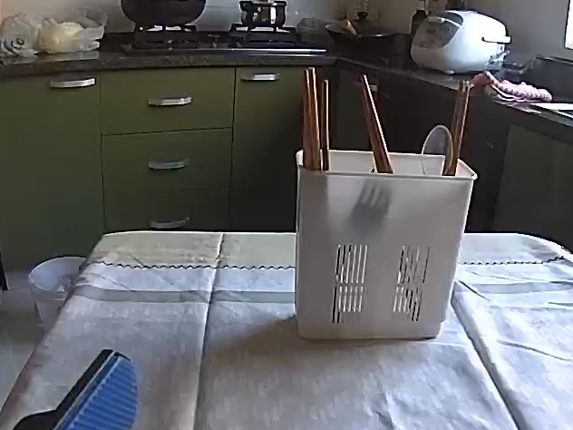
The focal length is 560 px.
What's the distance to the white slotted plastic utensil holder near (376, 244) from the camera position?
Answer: 45cm
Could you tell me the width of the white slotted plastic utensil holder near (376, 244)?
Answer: 14cm
